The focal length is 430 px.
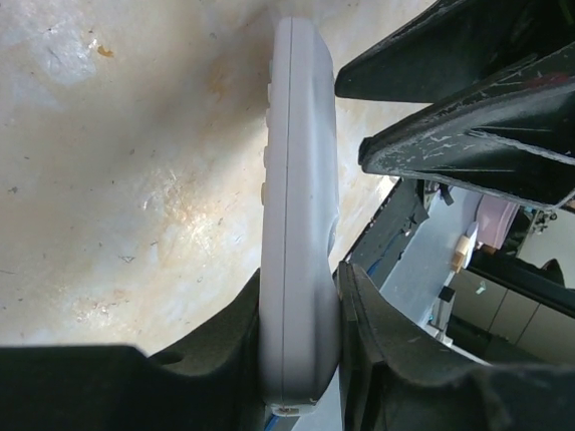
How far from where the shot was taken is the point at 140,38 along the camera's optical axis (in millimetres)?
127

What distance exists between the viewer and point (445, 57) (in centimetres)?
16.5

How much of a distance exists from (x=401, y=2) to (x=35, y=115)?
0.214 meters

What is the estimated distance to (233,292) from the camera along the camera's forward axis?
0.227 metres

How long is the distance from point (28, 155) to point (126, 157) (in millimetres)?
30

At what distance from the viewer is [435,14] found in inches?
5.95

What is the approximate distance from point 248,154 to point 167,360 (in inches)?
5.05

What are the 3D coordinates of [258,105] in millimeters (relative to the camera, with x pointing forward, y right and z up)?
(182, -12, 46)

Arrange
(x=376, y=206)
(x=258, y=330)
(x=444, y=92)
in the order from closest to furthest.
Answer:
(x=258, y=330) < (x=444, y=92) < (x=376, y=206)

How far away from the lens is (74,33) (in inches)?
4.43

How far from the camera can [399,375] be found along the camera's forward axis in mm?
65

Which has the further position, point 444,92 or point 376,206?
point 376,206

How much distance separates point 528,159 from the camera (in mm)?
160

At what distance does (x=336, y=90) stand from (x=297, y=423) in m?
0.337

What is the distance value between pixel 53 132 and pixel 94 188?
22 millimetres

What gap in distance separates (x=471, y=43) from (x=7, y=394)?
0.580 feet

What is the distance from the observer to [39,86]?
111mm

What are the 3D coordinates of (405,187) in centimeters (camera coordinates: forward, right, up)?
(39.7, 11.0, 2.6)

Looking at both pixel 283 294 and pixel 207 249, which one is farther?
pixel 207 249

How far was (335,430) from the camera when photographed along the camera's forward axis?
21.99 inches

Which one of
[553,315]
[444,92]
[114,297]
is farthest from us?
[553,315]

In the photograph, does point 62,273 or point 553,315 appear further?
point 553,315

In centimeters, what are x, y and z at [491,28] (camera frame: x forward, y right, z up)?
(15.8, 7.6, 7.0)
